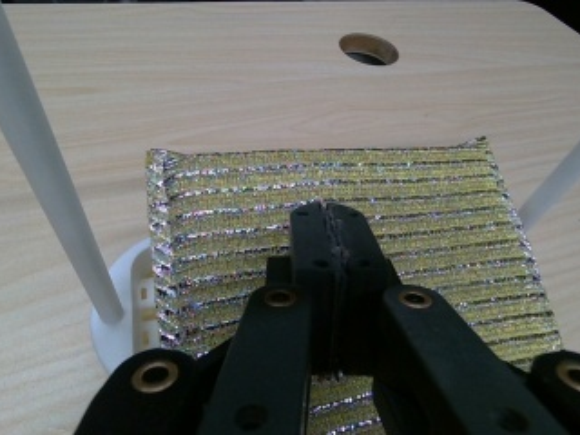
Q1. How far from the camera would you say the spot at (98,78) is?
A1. About 25.0 centimeters.

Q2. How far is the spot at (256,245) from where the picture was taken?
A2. About 11.8 centimeters.

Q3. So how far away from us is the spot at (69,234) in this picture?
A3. About 9.0 centimeters.

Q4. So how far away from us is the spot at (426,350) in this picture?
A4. About 6.0 centimeters.

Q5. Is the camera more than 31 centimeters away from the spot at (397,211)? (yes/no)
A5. No.

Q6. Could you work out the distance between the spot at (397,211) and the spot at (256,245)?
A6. About 5.3 centimeters.

